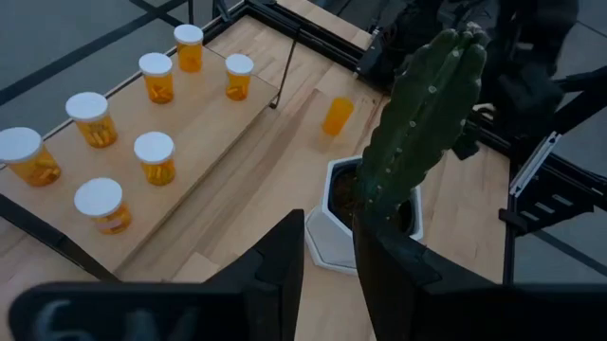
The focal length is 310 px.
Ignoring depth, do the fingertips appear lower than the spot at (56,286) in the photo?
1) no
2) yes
1)
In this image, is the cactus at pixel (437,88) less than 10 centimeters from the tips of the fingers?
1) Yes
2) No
2)
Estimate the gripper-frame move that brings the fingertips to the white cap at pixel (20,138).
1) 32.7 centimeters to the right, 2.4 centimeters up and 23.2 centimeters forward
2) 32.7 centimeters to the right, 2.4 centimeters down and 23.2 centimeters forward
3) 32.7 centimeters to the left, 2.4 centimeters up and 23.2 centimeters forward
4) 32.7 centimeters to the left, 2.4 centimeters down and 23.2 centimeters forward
4)
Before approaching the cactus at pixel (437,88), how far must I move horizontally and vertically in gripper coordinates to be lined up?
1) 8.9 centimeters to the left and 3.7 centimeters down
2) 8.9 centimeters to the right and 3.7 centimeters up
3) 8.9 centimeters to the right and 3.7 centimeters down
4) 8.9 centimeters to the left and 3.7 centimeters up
2)
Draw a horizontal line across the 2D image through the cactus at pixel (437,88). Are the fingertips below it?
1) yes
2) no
1)
